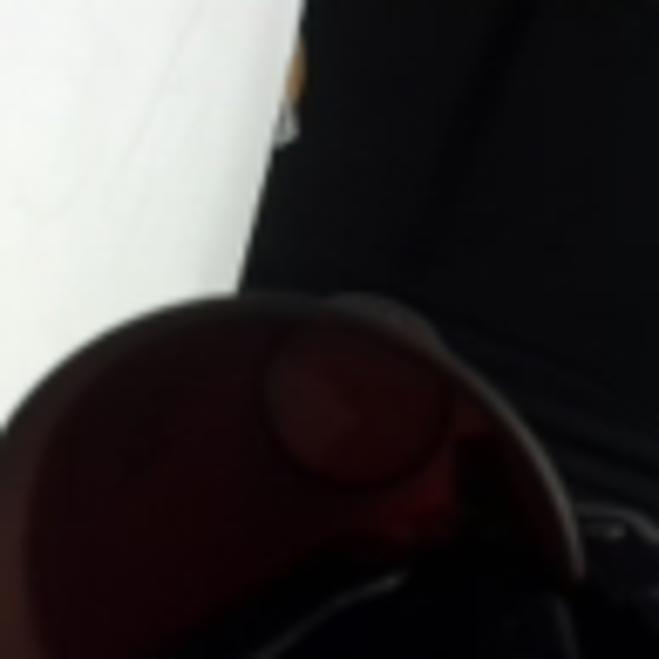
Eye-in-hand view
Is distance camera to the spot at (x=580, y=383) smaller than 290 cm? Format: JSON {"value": true}
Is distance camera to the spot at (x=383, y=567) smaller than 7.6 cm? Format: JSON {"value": false}
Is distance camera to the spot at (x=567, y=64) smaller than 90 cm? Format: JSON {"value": false}
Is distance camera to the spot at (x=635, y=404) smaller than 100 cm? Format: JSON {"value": false}
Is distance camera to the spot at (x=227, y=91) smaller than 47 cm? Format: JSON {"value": false}
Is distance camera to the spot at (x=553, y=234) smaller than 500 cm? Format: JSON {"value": true}
